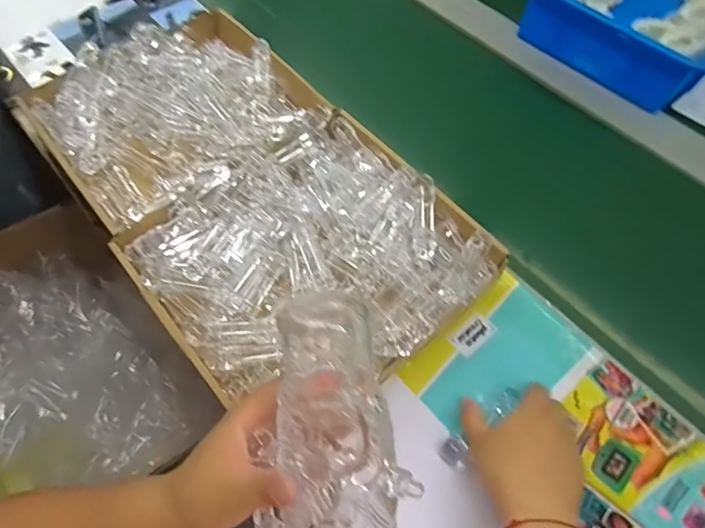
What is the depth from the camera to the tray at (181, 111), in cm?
59.4
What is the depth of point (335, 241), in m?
0.462
